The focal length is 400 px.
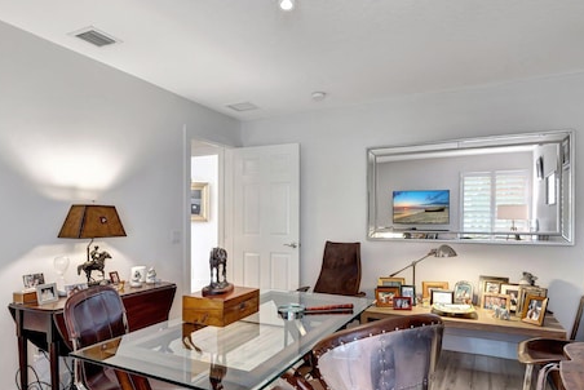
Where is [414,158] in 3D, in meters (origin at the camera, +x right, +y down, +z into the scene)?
(1.21, -0.36, 4.05)

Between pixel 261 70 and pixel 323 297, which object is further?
pixel 261 70

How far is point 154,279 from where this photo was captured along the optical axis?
10.4 ft

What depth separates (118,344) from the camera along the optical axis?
67.9 inches

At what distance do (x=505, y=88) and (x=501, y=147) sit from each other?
0.55 m

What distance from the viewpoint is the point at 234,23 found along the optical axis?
2595 millimetres

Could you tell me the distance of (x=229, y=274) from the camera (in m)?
4.71

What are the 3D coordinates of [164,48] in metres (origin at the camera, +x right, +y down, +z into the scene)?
(-0.92, -1.05, 2.93)

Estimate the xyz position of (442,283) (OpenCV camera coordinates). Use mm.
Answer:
(1373, 815, 3646)

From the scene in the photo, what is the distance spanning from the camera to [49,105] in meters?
2.83

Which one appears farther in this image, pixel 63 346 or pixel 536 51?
pixel 536 51

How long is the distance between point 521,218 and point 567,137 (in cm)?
77

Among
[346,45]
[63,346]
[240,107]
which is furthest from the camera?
[240,107]

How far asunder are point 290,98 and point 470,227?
7.05ft

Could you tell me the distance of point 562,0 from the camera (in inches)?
93.9

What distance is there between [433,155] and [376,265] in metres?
1.23

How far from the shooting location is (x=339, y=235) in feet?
14.2

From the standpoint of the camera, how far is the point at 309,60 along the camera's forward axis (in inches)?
125

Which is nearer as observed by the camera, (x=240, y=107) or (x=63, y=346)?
(x=63, y=346)

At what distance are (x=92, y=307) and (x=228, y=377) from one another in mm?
976

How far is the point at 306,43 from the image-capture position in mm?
2879

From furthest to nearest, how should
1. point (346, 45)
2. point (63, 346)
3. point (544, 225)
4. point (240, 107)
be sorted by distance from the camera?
point (240, 107)
point (544, 225)
point (346, 45)
point (63, 346)

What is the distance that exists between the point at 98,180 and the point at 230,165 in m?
1.86
